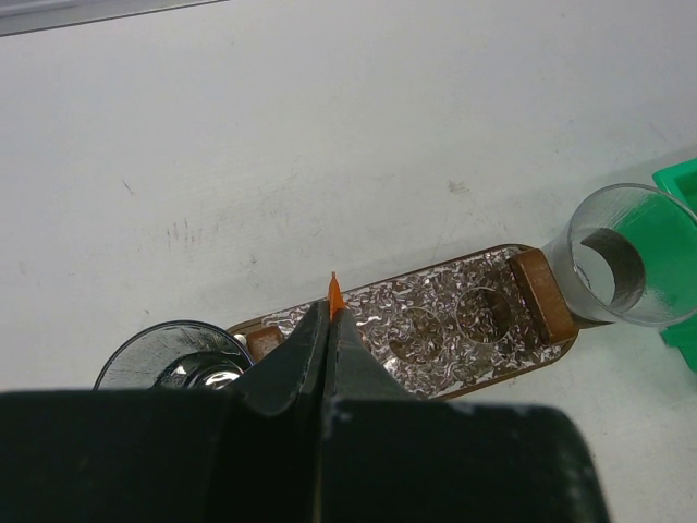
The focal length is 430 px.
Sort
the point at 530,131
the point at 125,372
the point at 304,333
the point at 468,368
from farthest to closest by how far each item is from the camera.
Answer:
the point at 530,131 → the point at 468,368 → the point at 125,372 → the point at 304,333

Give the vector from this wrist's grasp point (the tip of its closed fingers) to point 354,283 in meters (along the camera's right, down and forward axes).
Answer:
(0.012, -0.002, 0.215)

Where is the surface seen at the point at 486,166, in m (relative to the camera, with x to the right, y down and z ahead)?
(0.131, -0.094, 0.400)

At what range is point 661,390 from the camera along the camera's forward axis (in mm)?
350

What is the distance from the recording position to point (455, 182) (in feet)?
1.293

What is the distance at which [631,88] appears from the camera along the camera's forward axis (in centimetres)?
43.0

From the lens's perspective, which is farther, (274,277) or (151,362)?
(274,277)

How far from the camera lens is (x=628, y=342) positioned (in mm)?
360

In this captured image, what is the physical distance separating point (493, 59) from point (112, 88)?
378 mm

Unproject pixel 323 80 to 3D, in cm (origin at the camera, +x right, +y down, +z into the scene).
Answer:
(-2.2, -18.2, 41.8)

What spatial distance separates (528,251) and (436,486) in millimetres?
261

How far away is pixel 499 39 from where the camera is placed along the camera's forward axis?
440mm

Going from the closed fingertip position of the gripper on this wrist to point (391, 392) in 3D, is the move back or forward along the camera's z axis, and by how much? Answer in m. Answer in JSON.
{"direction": "back", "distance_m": 0.073}

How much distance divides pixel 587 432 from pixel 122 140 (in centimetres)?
47.4

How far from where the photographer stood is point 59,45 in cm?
41.7

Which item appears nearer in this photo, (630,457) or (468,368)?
(468,368)

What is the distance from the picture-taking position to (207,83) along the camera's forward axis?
1.352ft

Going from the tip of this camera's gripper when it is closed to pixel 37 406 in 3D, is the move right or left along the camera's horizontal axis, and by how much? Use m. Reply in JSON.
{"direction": "left", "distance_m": 0.019}

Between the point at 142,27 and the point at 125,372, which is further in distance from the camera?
the point at 142,27

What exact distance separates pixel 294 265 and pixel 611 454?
11.68 inches

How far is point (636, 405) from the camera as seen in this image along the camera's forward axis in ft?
1.134

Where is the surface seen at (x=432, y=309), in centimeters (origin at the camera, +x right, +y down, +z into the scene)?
(5.4, 2.7, 26.5)

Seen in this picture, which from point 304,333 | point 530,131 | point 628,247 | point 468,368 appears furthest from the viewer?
point 530,131

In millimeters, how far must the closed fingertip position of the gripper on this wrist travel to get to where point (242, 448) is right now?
104

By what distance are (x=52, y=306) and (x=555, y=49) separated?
535 mm

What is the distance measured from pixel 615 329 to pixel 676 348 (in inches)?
2.09

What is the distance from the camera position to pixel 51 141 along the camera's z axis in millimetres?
389
